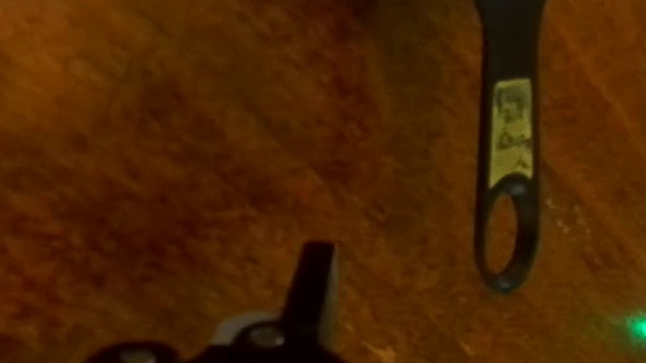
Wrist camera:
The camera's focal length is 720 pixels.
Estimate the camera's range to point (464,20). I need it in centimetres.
Approx. 21.8 cm.
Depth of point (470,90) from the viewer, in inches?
Approx. 8.8 in.
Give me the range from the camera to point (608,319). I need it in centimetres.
Approx. 27.6 cm.
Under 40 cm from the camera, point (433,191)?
Yes.
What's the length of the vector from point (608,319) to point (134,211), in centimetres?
Approx. 19.6 cm.
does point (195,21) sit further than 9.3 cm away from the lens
Yes.
